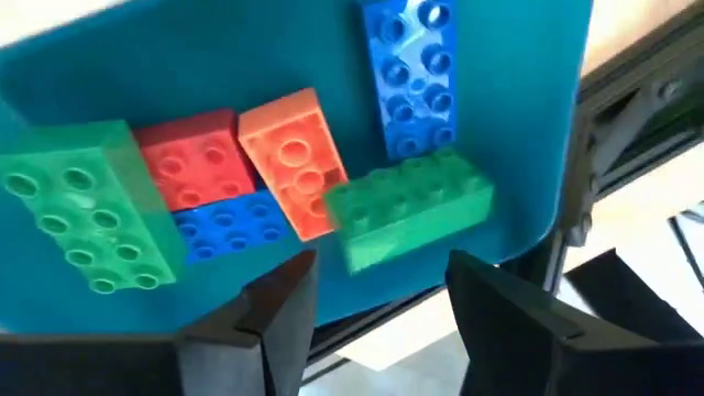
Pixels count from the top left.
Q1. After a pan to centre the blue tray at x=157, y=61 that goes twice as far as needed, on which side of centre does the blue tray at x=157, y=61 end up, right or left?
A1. right

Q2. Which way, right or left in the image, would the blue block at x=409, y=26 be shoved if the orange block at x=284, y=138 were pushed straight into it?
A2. right

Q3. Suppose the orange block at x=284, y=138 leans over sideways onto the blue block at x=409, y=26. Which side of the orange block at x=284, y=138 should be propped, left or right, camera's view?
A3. right

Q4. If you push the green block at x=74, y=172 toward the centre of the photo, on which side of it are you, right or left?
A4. left

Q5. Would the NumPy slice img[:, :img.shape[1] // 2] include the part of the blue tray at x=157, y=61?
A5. yes

